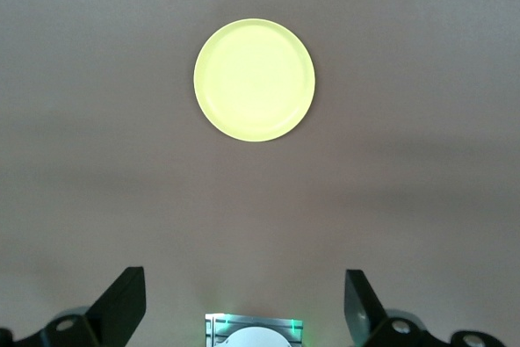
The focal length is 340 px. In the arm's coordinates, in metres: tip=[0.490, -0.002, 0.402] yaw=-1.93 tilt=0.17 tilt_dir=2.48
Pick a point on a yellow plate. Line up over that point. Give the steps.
Yellow plate: at (253, 79)
Where the gripper would land: (274, 123)
Error right in the image ≈ -0.032 m
Error up in the image ≈ 0.070 m
Image right, in the arm's axes = (cos(yaw), sin(yaw)) = (cos(-1.93), sin(-1.93)) = (-0.352, -0.936)
Image up, in the arm's axes = (-sin(yaw), cos(yaw)) = (0.936, -0.352)
Move = error right · image right + error up · image up = -0.032 · (-0.352, -0.936) + 0.070 · (0.936, -0.352) = (0.077, 0.005) m
Target = tip + move = (0.490, -0.002) + (0.077, 0.005) = (0.567, 0.003) m
Distance to move = √(0.077² + 0.005²) = 0.077 m
Lined up before the move (within 0.02 m)? 0.077 ≥ 0.02, so no
